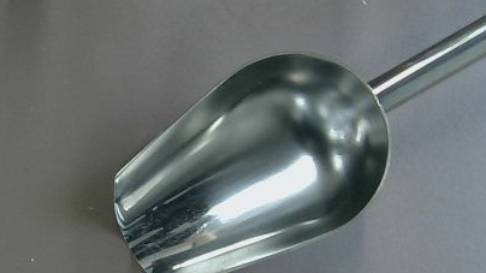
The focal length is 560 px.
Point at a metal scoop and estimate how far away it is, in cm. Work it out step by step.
Location: (264, 168)
Opposite edges: (306, 56), (370, 199)
Apparent span = sqrt((370 - 306)^2 + (199 - 56)^2) = 157 px
Real span ≈ 8.0 cm
Depth = focal length * real span / apparent span = 560 * 8.0 / 157 = 28.5 cm
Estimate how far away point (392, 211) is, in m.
0.315
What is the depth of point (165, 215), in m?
0.300
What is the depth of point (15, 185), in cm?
32.1
